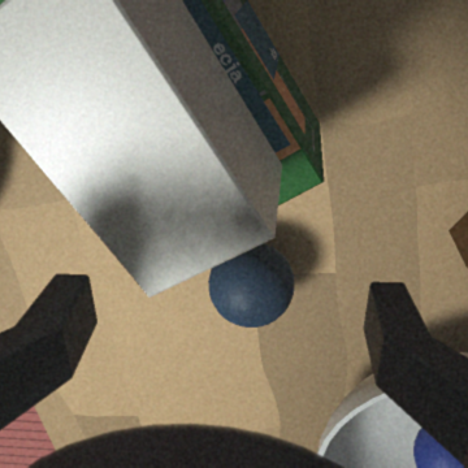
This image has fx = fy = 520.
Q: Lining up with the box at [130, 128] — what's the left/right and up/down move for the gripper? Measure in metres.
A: 0.022 left / 0.050 up
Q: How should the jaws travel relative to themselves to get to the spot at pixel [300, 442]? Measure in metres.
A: 0.031 right / 0.205 down / 0.114 forward
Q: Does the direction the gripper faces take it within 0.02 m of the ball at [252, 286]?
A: No
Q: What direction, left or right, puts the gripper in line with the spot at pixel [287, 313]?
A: right
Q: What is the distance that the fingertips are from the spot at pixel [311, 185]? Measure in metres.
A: 0.058
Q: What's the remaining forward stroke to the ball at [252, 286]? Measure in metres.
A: 0.078
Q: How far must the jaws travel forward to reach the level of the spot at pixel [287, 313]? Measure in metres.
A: 0.116
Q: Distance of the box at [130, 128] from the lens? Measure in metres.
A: 0.122
